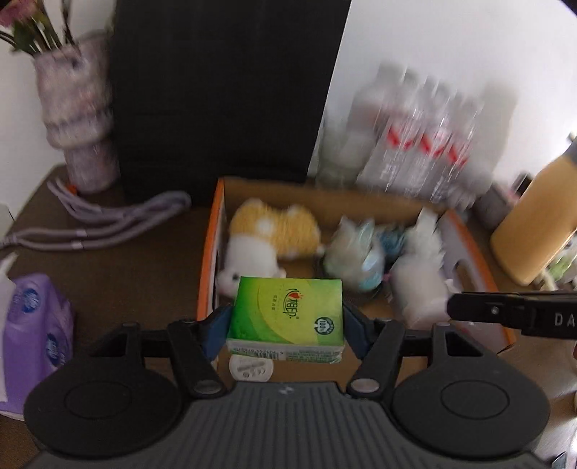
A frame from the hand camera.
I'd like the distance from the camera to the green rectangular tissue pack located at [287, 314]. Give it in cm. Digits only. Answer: 13.9
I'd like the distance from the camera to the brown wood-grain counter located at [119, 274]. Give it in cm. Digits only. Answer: 26.3
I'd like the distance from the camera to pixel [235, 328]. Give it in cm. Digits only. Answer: 13.5
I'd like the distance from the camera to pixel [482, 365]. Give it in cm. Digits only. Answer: 5.6
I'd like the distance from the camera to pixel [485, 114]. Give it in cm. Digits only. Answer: 35.9
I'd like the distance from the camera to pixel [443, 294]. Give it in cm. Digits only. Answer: 27.0
